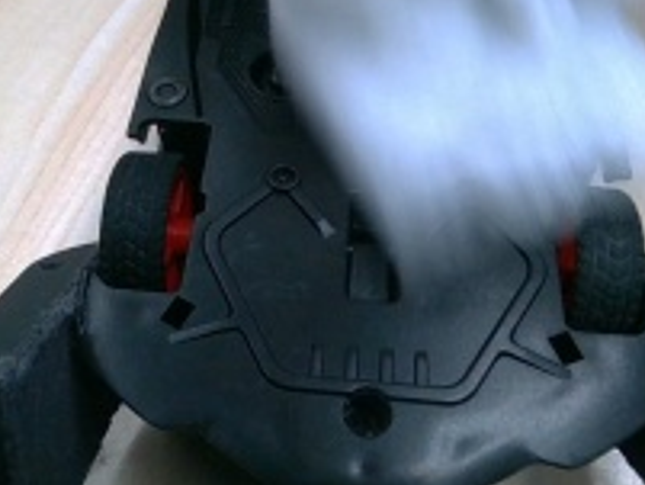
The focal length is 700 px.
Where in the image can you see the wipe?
[460,65]

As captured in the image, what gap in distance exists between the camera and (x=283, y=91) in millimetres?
85

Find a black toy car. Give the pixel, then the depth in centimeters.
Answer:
[364, 338], 7.2 centimeters

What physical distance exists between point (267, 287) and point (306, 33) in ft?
0.09

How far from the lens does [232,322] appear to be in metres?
0.07

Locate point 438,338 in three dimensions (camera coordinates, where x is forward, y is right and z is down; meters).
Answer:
(0.073, 0.012, 0.010)

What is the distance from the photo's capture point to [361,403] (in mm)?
72

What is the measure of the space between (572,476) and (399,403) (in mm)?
50

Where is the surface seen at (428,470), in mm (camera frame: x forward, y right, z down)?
(68, 10, 22)

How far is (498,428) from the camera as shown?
0.232ft

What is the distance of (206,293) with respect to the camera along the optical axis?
7.5 centimetres

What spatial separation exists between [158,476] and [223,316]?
44mm

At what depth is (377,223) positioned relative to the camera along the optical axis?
0.243 ft

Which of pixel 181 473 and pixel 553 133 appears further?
pixel 181 473

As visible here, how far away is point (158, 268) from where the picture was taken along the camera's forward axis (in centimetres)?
7.8

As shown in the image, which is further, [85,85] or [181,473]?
[85,85]

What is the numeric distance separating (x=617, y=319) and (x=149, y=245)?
0.05 metres

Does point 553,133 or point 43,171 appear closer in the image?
point 553,133

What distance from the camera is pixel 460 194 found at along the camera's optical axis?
6.9 centimetres
